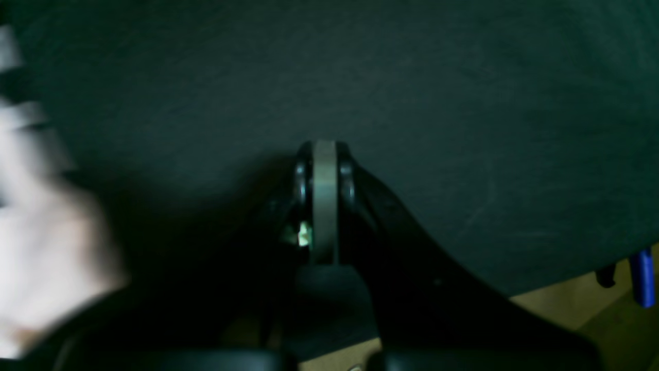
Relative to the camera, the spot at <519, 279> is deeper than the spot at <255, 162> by 39 millimetres.
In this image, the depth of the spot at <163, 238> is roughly 132 millimetres.
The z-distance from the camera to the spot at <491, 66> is 147 millimetres.
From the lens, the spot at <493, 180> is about 158 millimetres away.
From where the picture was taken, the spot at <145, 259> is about 131 millimetres away.
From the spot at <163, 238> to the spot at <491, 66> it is 185 millimetres.
